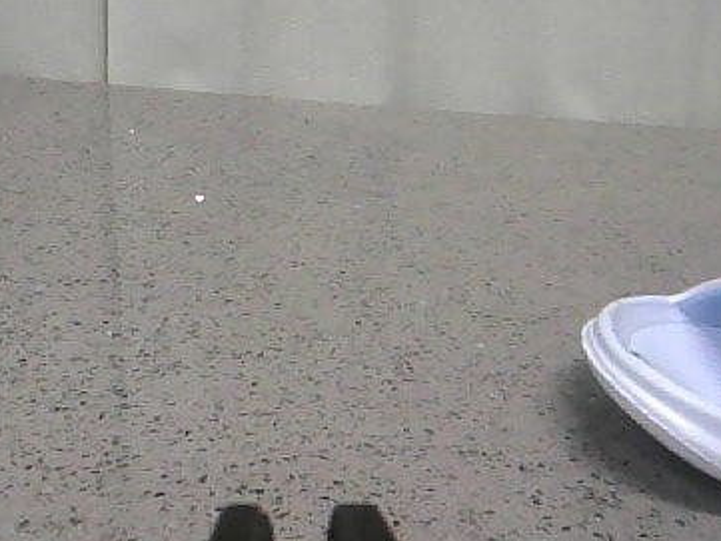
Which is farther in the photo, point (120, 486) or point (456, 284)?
point (456, 284)

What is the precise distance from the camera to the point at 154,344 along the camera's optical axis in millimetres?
319

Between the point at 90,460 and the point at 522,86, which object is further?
the point at 522,86

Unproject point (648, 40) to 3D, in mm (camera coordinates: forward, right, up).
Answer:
(614, 173, 138)

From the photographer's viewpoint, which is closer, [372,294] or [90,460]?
[90,460]

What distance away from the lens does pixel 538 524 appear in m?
0.25

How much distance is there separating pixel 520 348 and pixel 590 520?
3.56 inches

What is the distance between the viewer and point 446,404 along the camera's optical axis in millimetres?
302

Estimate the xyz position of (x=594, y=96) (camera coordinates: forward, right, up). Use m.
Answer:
(0.627, 0.145, 0.108)

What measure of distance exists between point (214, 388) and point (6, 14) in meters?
0.40

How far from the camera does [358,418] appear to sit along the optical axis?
0.948 feet

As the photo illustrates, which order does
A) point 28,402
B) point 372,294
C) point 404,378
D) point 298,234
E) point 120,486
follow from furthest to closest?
point 298,234 > point 372,294 > point 404,378 > point 28,402 > point 120,486

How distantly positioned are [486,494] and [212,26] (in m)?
0.42

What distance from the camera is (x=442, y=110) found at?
0.63 metres

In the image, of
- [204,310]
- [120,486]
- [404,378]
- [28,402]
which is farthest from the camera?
[204,310]

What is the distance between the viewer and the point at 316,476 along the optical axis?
262 millimetres

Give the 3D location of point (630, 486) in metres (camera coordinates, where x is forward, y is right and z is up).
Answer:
(0.272, 0.073, -0.059)

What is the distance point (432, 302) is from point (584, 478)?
0.11 m

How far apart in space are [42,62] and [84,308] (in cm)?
32.4

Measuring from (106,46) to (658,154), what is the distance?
0.33 meters

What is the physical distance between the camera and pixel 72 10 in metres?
0.60

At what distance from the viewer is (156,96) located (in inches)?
23.64

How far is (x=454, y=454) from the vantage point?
278 mm
